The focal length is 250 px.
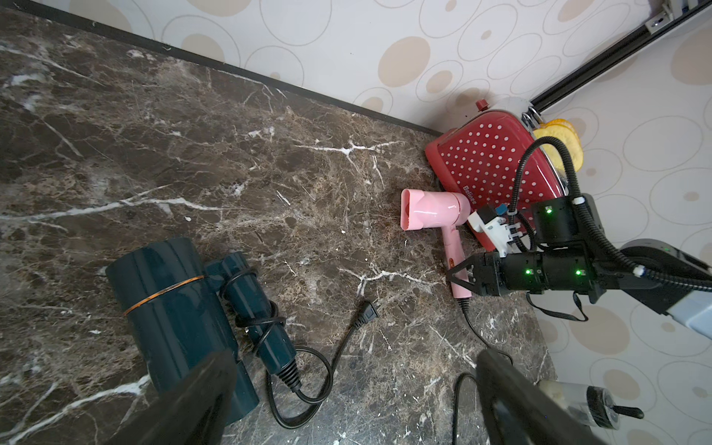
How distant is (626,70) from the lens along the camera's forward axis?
55.8cm

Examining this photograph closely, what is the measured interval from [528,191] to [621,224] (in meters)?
0.289

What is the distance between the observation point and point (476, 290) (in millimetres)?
431

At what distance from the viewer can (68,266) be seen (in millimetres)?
222

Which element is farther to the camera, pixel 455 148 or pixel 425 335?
pixel 455 148

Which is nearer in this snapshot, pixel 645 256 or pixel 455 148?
pixel 645 256

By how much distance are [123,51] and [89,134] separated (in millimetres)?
119

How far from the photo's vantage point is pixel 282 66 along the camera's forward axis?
1.441ft

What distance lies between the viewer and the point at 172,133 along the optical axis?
0.306m

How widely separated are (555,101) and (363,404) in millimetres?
801

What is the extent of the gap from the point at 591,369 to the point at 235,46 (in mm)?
995

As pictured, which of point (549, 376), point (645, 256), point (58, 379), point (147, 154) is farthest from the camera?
point (549, 376)

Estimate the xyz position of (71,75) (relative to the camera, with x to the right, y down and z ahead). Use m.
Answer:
(-0.305, -0.149, 0.269)

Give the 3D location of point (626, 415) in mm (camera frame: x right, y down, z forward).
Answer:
(496, 327, 450)

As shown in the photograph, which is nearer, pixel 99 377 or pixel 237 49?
pixel 99 377

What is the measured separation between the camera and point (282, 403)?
10.95 inches

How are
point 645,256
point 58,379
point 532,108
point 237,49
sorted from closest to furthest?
point 58,379 → point 645,256 → point 237,49 → point 532,108

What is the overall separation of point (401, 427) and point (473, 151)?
0.474 metres

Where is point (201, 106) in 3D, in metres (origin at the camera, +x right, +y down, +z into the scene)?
(-0.205, -0.147, 0.338)

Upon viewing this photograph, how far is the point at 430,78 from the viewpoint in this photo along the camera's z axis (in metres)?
0.540

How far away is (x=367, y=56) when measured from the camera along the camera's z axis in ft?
1.510

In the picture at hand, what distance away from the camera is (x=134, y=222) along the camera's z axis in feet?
0.845

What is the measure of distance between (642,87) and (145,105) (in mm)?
921
